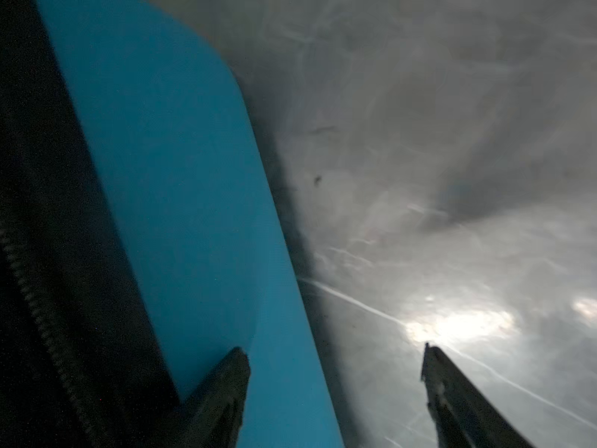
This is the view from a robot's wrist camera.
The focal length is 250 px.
The estimated depth of the spot at column 438, row 341 from the camera is 135 millimeters.
The distance from the camera to the spot at column 387, row 299 is 145 millimeters.
Looking at the spot at column 83, row 71 and the spot at column 371, row 71, the camera sits closer to the spot at column 83, row 71.
The spot at column 518, row 119 sits 89 millimeters from the camera.
